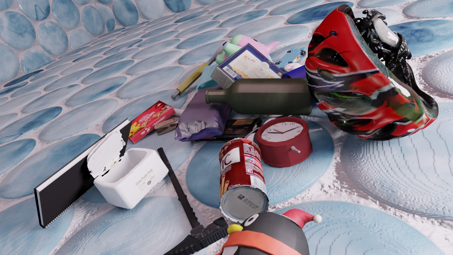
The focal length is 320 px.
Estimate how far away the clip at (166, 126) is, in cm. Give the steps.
Opposite edges: (154, 128), (178, 119)
Real span ≈ 6.4 cm
Span in the image = √((178 − 154)² + (128 − 119)²) = 26 px
Distance = focal length × real span / span in the image = 320 × 6.4 / 26 = 78.8 cm
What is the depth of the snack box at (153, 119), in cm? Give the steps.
Opposite edges: (128, 139), (172, 106)
Real span ≈ 14.1 cm
Span in the image = √((172 − 128)² + (139 − 106)²) = 55 px
Distance = focal length × real span / span in the image = 320 × 14.1 / 55 = 82.0 cm
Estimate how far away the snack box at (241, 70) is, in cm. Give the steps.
Opposite edges: (211, 76), (281, 76)
Real span ≈ 16.5 cm
Span in the image = 281 − 211 = 70 px
Distance = focal length × real span / span in the image = 320 × 16.5 / 70 = 75.4 cm
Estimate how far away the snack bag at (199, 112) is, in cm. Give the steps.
Opposite edges: (206, 89), (174, 136)
Real span ≈ 12.6 cm
Span in the image = √((206 − 174)² + (136 − 89)²) = 57 px
Distance = focal length × real span / span in the image = 320 × 12.6 / 57 = 70.7 cm
